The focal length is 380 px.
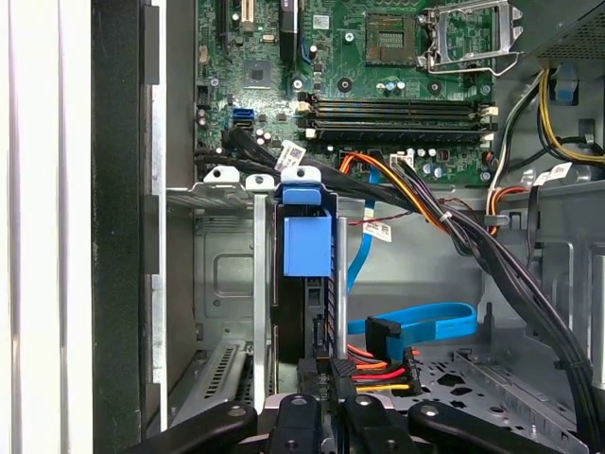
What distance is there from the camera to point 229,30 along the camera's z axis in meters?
0.300

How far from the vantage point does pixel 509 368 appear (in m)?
0.295

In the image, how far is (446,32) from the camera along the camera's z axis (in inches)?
12.14

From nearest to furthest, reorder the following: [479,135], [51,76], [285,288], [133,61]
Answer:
[133,61] → [285,288] → [479,135] → [51,76]

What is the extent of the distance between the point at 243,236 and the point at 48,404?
22.0 centimetres

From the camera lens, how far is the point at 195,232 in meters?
0.312

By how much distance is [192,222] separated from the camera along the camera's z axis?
307mm

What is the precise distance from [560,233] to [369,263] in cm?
14.2

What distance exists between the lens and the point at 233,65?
302 millimetres

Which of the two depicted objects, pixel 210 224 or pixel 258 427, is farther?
pixel 210 224

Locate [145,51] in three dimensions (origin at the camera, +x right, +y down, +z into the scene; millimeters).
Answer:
(-62, -72, 149)

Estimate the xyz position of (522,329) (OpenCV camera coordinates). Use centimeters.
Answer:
(16.5, 7.3, 27.7)

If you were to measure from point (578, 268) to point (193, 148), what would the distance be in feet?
0.899

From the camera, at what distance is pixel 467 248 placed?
9.97 inches

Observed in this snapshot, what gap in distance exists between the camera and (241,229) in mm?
314

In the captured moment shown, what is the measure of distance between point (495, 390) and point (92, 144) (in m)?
0.278

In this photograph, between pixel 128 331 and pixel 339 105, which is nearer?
pixel 128 331

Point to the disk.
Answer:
(307,247)
